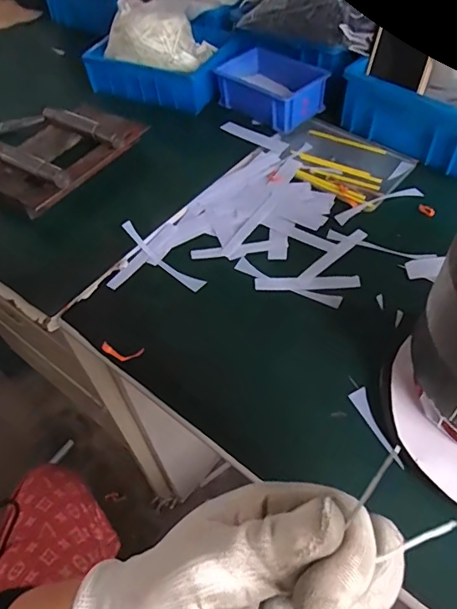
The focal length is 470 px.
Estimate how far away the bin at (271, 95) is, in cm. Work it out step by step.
Endpoints: (214, 70), (323, 109)
True span ≈ 16.5 cm
Apparent span = √((323 - 214)² + (109 - 70)²) = 116 px
Depth = focal length × true span / apparent span = 470 × 16.5 / 116 = 66.9 cm
